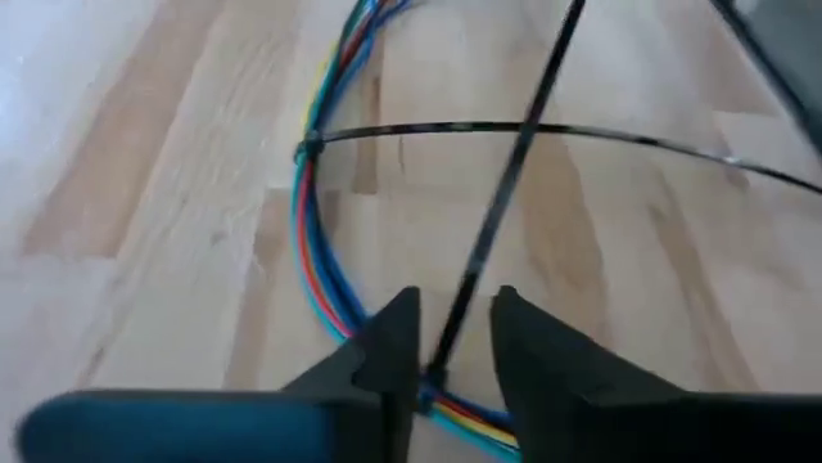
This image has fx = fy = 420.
The thin black strip near (434, 371) sits 3.5 centimeters from the gripper's fingertips.
